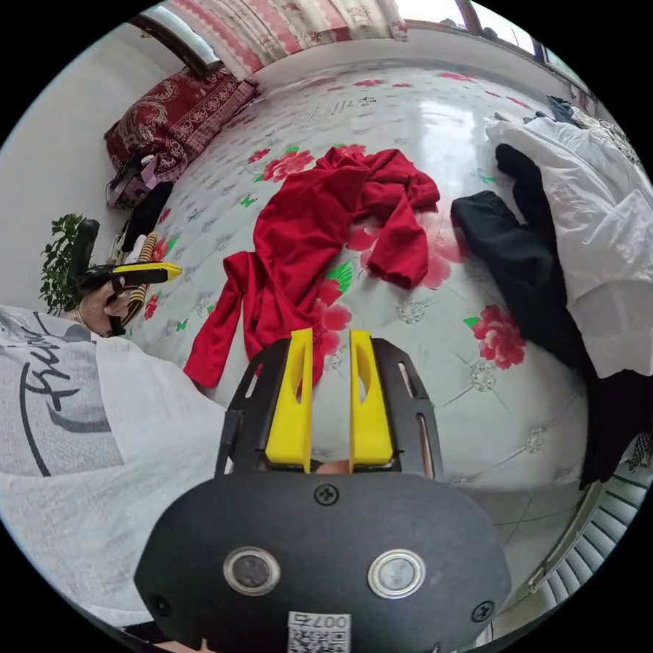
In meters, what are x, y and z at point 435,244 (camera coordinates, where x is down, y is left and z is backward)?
(-0.111, -0.147, -0.243)

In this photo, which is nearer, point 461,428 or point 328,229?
point 461,428

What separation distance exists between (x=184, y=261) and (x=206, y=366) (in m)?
0.31

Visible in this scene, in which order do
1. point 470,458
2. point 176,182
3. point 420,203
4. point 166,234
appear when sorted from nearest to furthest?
point 470,458 < point 420,203 < point 166,234 < point 176,182

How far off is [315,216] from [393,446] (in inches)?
11.44

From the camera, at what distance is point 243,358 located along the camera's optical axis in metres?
0.28

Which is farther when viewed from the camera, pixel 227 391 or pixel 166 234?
pixel 166 234

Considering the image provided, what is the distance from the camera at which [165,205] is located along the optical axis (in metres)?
0.64

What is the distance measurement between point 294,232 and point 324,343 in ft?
0.54

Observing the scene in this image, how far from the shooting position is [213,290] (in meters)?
0.35

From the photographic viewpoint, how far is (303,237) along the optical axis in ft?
0.89

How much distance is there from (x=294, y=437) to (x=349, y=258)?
0.840 ft

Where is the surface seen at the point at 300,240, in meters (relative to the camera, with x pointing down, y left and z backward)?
(-0.121, 0.035, -0.272)

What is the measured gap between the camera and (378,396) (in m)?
0.08

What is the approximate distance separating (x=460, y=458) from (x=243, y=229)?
0.51 meters

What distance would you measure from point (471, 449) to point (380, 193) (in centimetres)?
35.2

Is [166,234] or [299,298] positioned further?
[166,234]

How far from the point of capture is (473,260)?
0.724 feet

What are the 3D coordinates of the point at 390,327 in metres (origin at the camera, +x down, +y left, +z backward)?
(0.001, -0.076, -0.236)

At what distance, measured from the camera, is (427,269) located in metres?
0.24

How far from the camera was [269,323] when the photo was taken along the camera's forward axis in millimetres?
271

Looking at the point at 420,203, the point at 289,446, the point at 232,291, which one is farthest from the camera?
the point at 232,291

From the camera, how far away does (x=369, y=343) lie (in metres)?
0.10
